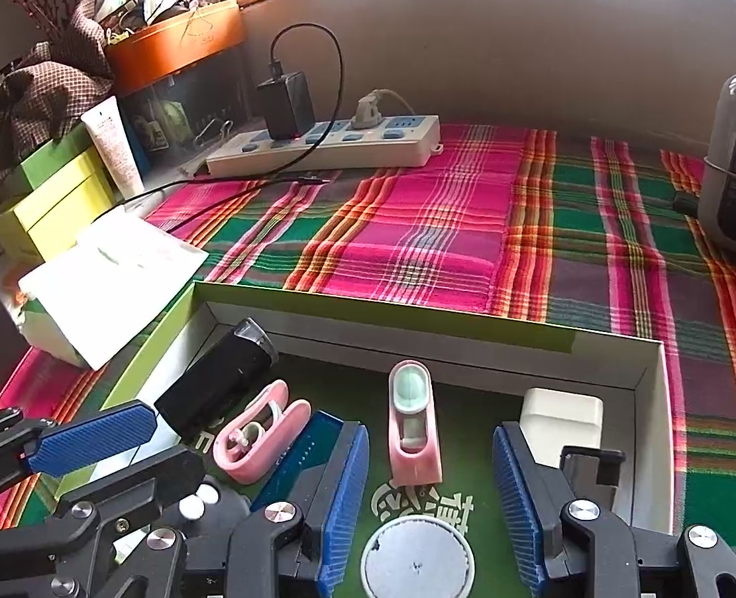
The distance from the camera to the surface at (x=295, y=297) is 198 millimeters.
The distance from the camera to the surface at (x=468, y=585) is 93 millimeters.
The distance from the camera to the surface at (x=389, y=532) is 110 millimeters.
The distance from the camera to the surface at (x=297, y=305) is 202 millimeters.
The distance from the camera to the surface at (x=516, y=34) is 366 millimeters.
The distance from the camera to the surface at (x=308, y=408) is 174 millimeters.
